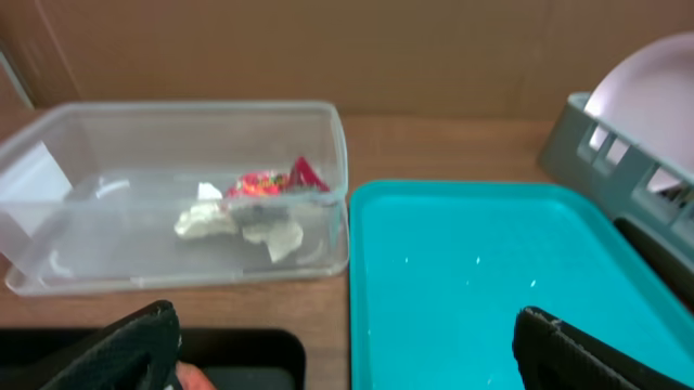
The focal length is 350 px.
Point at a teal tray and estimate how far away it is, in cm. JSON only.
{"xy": [473, 250], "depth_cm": 38.4}
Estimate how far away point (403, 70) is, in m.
0.598
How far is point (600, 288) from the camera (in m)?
0.350
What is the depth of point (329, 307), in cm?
32.5
